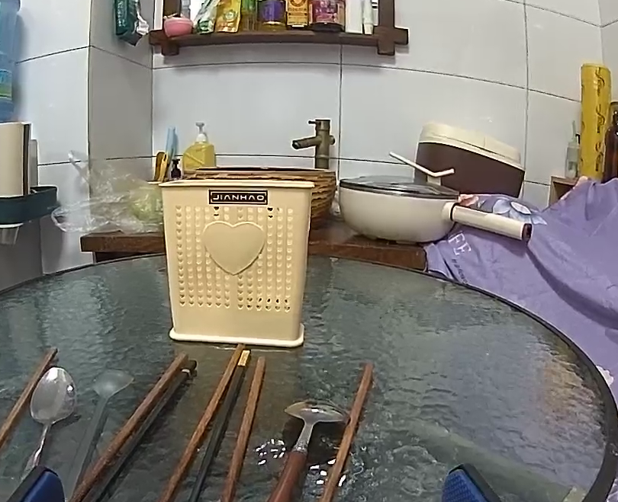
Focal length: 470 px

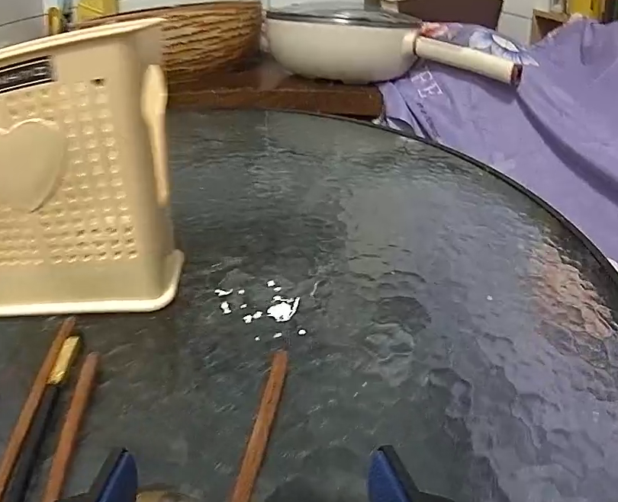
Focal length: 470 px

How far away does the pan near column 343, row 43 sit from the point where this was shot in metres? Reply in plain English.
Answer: From the viewpoint of this photo, the pan near column 343, row 43 is 0.709 meters away.
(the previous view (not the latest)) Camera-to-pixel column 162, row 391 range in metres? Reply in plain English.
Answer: The estimated depth of pixel column 162, row 391 from the camera is 0.341 meters.
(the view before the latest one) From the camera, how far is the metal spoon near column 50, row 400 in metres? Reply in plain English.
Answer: The metal spoon near column 50, row 400 is at a depth of 0.293 meters.
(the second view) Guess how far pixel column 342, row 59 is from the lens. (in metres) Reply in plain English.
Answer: Relative to the camera, pixel column 342, row 59 sits at a depth of 0.729 meters.
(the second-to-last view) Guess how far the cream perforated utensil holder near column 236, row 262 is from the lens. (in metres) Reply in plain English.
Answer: Looking through the camera, the cream perforated utensil holder near column 236, row 262 is about 0.432 meters away.
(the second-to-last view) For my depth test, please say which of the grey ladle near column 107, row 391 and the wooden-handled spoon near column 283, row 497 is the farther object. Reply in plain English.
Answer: Seen from the camera, of the grey ladle near column 107, row 391 and the wooden-handled spoon near column 283, row 497 the further one is the grey ladle.
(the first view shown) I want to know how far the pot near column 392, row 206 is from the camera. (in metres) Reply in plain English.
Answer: From where the picture was taken, the pot near column 392, row 206 is about 0.987 meters away.
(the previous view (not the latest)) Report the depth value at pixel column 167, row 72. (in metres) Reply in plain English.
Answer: The z-distance from the camera to pixel column 167, row 72 is 1.398 meters.
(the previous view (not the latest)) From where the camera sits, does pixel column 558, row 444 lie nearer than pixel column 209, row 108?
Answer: Yes
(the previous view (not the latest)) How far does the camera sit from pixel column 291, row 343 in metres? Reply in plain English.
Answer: From where the picture was taken, pixel column 291, row 343 is about 0.451 meters away.
